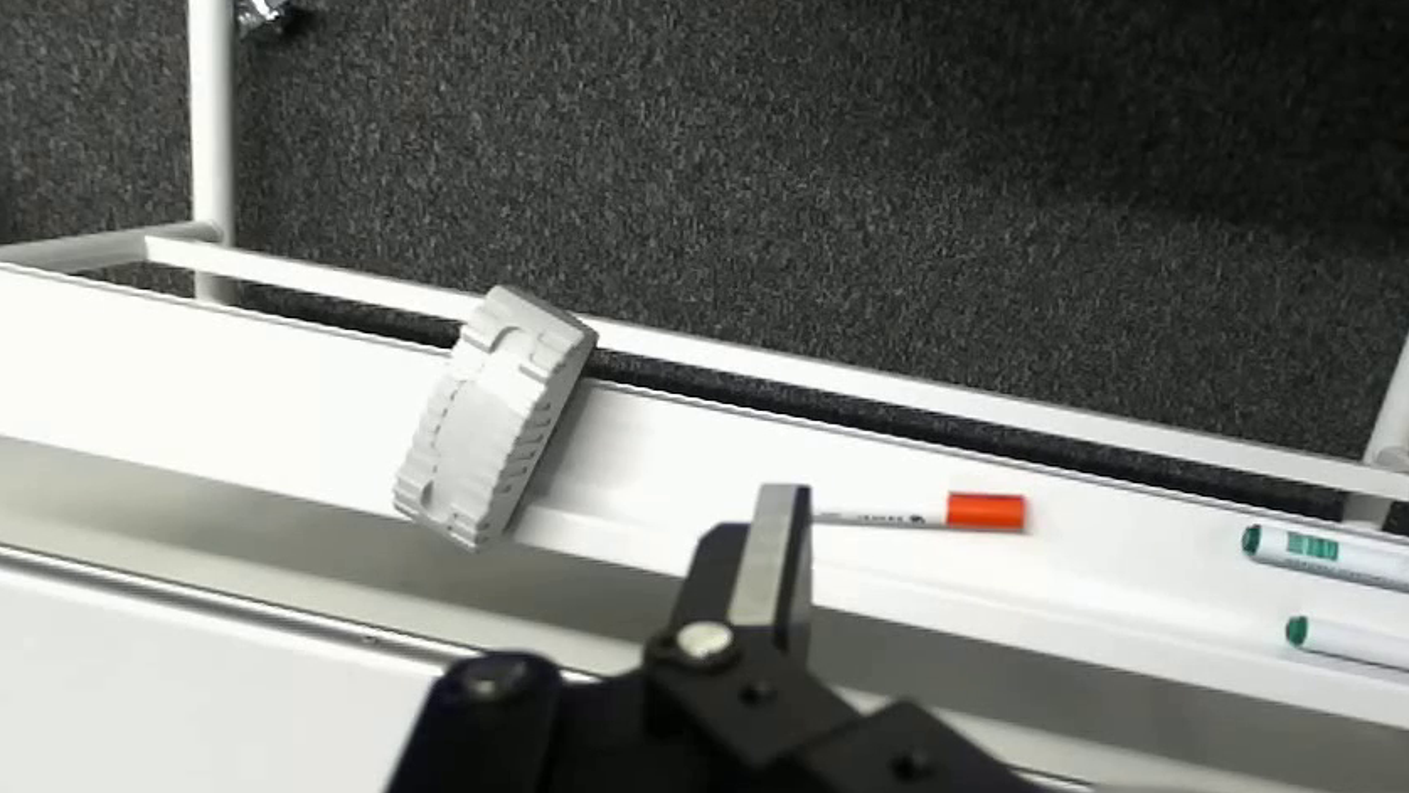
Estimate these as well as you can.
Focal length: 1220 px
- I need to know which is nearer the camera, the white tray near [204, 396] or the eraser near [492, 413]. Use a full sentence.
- Between the white tray near [204, 396] and the eraser near [492, 413], the one that comes first in depth is the eraser.
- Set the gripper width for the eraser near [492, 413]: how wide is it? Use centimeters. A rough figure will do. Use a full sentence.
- From the image, the width of the eraser near [492, 413] is estimated at 6 centimeters.
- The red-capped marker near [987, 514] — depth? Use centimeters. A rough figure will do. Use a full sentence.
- The red-capped marker near [987, 514] sits 63 centimeters from the camera.
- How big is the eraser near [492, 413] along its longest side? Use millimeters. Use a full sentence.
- The length of the eraser near [492, 413] is about 128 millimeters.
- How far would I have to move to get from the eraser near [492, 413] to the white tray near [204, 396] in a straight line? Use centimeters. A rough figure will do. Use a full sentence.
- The segment joining the eraser near [492, 413] and the white tray near [204, 396] has a length of 23 centimeters.
